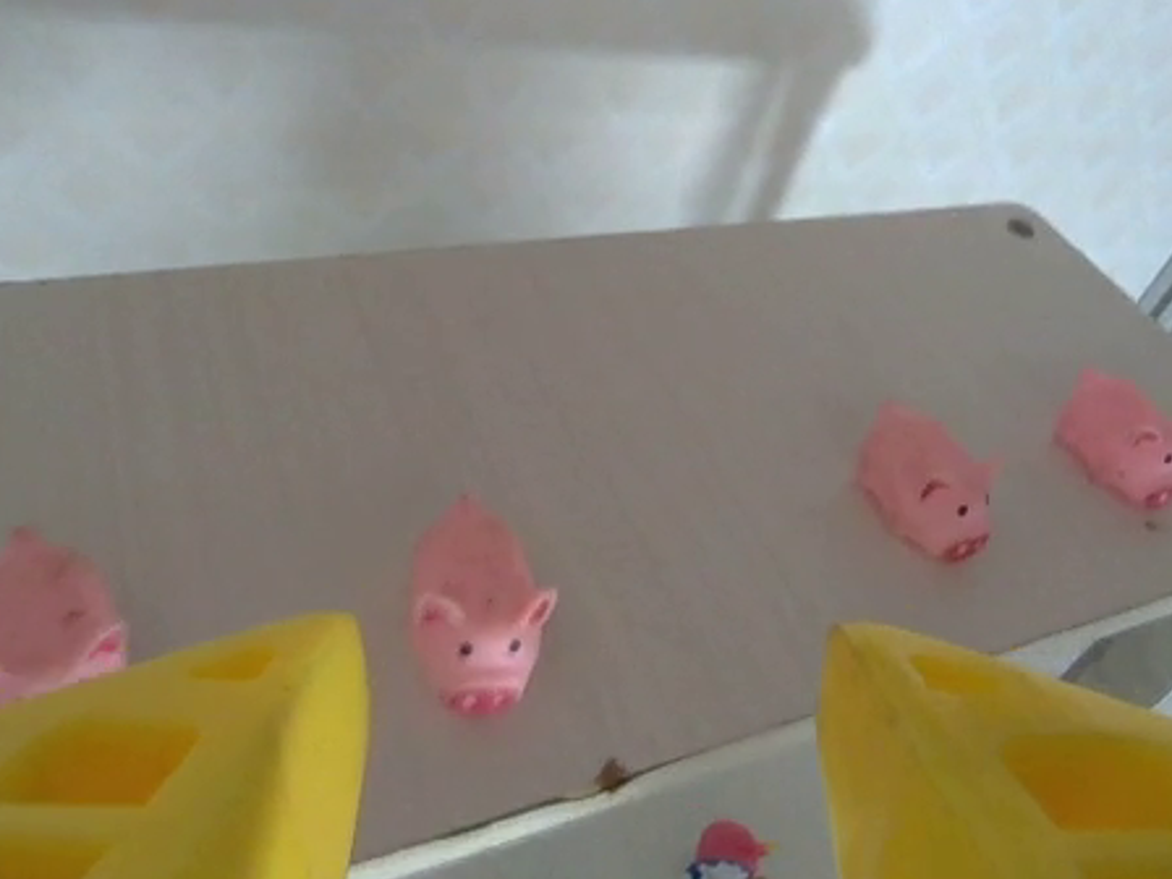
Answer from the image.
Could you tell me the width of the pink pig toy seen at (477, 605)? 0.032 metres
